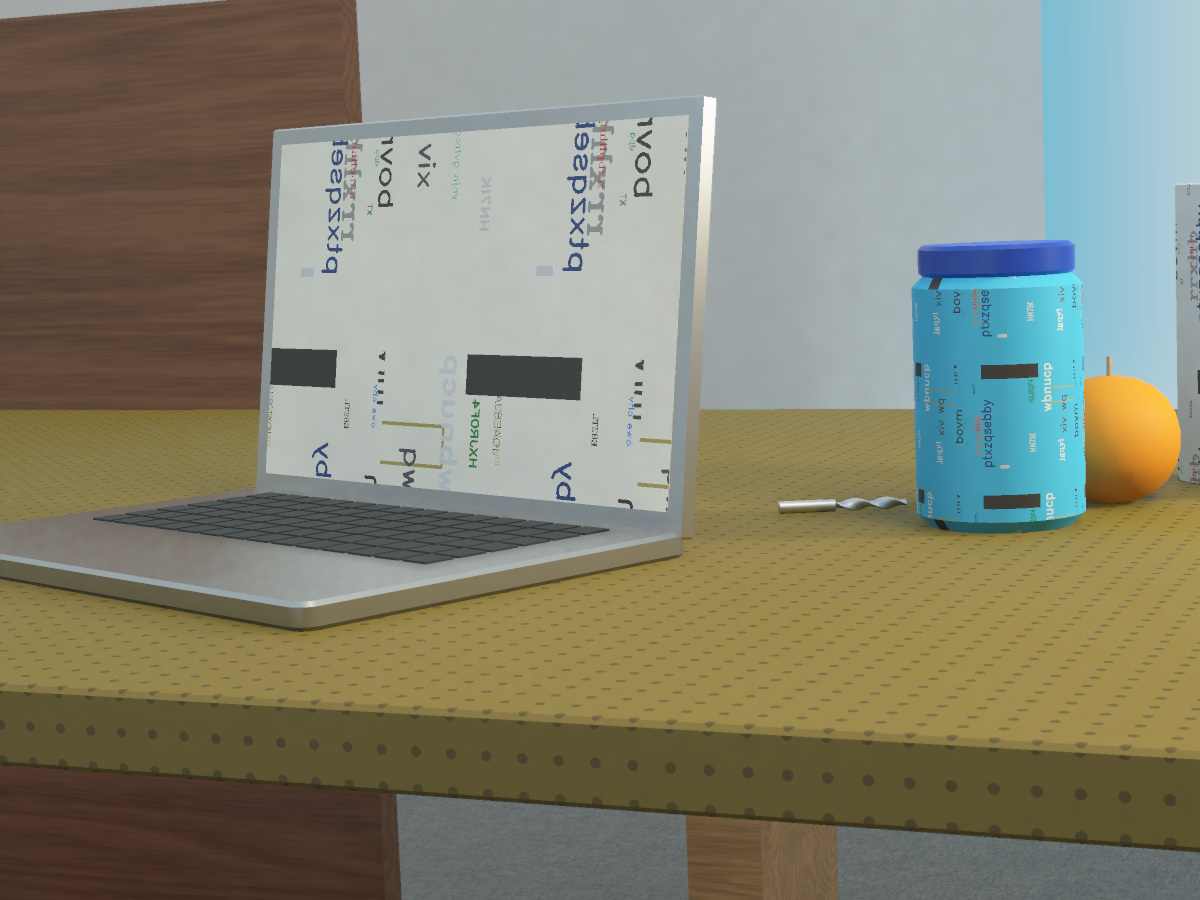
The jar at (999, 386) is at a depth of 41.7 inches.
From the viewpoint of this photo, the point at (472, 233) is 45.0 inches away.
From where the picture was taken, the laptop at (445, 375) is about 45.5 inches away.
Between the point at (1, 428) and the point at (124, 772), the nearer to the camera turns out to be the point at (124, 772).
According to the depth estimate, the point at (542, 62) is 203.5 inches from the camera.
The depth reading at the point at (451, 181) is 45.5 inches.
